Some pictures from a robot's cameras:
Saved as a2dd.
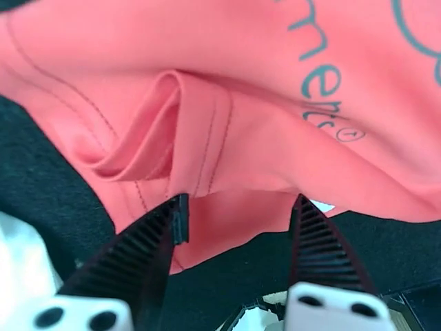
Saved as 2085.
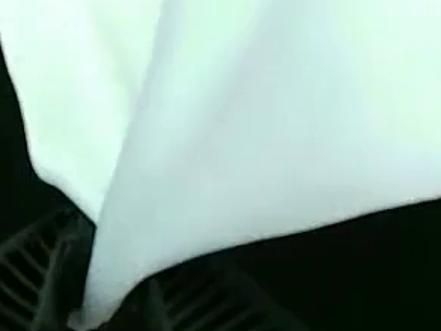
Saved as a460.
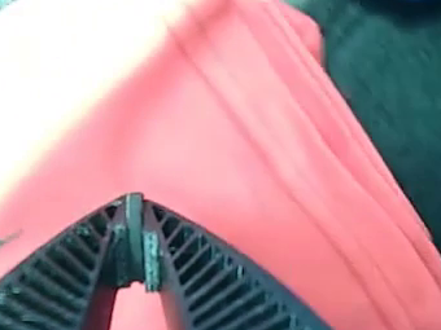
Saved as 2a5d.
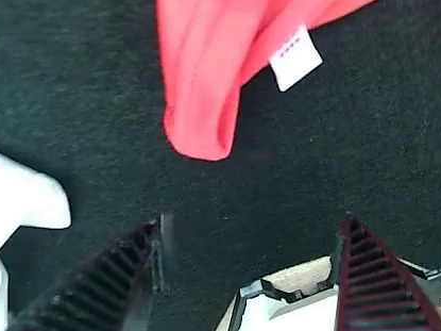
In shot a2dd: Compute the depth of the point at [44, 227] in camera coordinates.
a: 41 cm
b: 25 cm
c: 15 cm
c
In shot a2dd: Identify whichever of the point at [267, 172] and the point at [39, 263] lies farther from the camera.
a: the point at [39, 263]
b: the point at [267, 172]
a
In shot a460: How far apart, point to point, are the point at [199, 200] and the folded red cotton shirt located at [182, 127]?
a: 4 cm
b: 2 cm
b
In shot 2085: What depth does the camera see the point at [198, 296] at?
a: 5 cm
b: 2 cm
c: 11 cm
c
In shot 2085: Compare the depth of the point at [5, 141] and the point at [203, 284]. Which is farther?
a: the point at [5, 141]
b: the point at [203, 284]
a
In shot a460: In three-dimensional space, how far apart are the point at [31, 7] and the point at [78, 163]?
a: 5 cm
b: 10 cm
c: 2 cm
a
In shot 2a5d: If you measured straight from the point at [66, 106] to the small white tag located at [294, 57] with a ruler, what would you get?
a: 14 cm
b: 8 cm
b
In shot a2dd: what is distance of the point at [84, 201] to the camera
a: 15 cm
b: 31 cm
a
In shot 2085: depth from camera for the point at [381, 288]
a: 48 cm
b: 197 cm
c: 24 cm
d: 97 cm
c
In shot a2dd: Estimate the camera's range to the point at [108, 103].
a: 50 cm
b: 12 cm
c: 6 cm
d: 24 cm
b
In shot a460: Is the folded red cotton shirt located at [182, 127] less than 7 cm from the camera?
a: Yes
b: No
b
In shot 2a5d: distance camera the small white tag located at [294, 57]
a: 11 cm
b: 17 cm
b
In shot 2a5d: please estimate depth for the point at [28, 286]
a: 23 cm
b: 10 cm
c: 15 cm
a
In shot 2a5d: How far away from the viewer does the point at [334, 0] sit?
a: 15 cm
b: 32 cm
a
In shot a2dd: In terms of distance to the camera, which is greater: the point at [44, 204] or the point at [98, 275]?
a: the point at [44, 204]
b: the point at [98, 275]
a
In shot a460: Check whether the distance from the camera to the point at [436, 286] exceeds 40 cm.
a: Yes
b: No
b
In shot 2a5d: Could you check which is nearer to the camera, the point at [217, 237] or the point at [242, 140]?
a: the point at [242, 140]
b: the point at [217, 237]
a
